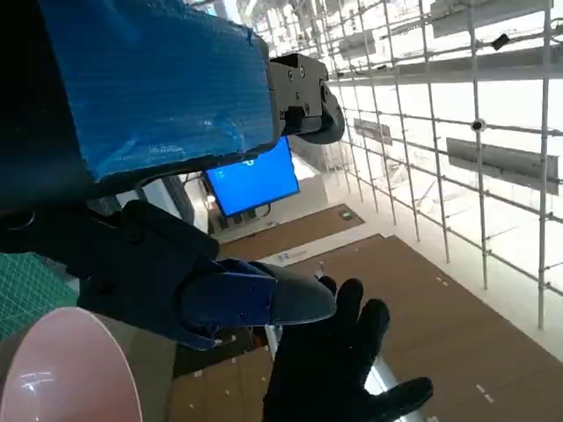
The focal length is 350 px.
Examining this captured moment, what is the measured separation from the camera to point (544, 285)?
2483mm

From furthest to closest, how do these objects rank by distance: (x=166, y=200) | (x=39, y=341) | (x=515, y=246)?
(x=515, y=246) > (x=166, y=200) > (x=39, y=341)

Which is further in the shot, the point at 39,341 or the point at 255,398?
the point at 255,398

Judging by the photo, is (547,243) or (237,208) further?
(547,243)

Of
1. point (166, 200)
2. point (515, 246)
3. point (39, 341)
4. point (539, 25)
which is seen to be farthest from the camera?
point (515, 246)

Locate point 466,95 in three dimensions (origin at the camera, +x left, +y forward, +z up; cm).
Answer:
(-145.1, 266.5, 91.9)

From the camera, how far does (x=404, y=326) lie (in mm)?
2465

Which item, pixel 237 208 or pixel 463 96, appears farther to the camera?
pixel 463 96

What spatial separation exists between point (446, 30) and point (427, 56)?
0.285 metres

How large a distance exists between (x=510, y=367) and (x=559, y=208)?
3.583ft

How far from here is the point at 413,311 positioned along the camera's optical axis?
257.0 centimetres

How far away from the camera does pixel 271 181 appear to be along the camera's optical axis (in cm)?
137.6

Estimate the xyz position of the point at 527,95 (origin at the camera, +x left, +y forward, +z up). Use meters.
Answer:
(-1.577, 2.180, 0.753)

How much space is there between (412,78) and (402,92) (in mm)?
294

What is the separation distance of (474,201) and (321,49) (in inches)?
108.71

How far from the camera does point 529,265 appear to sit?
2630mm

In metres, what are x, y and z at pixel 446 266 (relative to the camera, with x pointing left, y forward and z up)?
(-1.465, 3.030, -0.474)

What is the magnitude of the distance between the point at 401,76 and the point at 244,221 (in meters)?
2.486

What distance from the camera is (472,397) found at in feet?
6.237

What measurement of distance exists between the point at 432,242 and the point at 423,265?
1.517 feet

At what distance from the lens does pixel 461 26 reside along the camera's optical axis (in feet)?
7.989

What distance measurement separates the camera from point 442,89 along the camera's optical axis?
2888 mm

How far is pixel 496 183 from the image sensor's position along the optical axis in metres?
2.694
